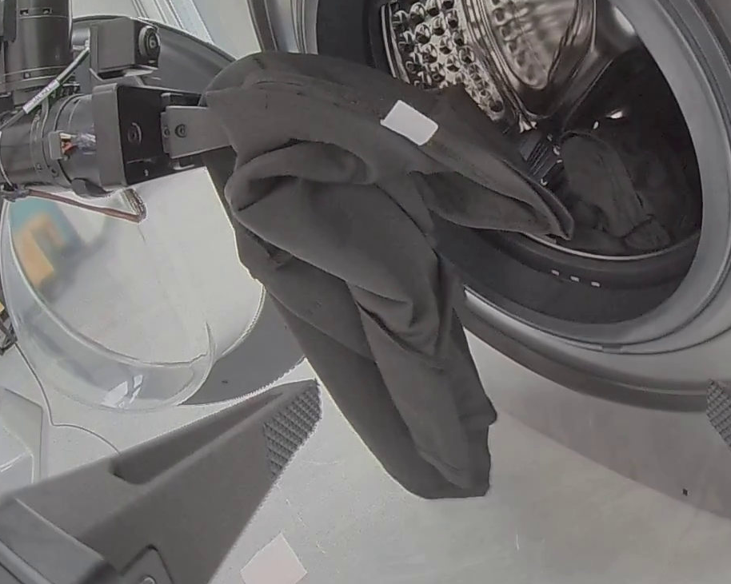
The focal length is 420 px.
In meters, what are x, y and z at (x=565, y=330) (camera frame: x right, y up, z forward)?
(0.144, -0.034, 0.290)

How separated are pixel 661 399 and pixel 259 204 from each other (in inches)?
11.41

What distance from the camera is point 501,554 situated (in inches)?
19.20

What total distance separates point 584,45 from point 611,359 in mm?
351

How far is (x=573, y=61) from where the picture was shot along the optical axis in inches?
15.58

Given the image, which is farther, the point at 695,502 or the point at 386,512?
the point at 386,512

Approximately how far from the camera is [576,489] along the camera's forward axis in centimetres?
48.4

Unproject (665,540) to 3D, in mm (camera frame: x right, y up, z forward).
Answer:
(307, -313, 379)

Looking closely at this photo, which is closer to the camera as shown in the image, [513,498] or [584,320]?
[584,320]

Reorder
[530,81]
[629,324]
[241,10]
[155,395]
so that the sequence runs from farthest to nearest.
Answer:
[530,81] > [155,395] > [241,10] > [629,324]

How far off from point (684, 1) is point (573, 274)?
0.255 metres

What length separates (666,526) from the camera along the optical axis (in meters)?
0.387

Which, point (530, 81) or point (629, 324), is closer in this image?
point (629, 324)

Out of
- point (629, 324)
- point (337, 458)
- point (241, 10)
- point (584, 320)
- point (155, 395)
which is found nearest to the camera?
point (629, 324)

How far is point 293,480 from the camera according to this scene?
0.743 m

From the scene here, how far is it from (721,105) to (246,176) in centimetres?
19.4

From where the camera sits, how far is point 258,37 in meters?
0.328

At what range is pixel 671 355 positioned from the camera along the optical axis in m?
0.210

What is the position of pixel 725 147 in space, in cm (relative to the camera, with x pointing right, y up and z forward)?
(12.0, 4.4, 9.9)

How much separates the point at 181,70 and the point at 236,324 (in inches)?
10.71

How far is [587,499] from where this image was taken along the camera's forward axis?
0.468 meters

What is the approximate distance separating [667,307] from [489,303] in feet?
0.580

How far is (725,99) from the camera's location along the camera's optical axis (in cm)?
8.8
